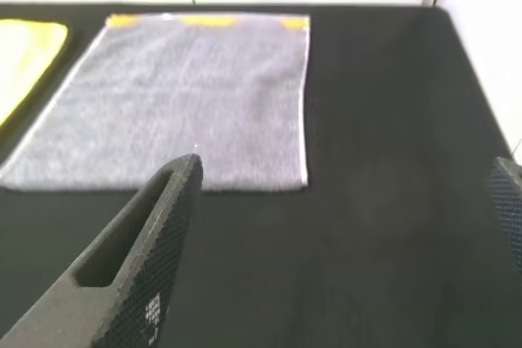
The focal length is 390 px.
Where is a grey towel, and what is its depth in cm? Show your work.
Position in the image: (182, 86)
Edge pixels: (52, 101), (301, 102)
Size in pixels = √((301 − 52)² + (102 − 101)²) = 249 px
Physical size ≈ 32.0 cm
Depth = focal length × physical size / size in pixels = 390 × 32.0 / 249 = 50.1 cm
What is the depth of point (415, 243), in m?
0.370
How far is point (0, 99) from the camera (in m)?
0.499
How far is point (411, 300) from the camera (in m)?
0.335
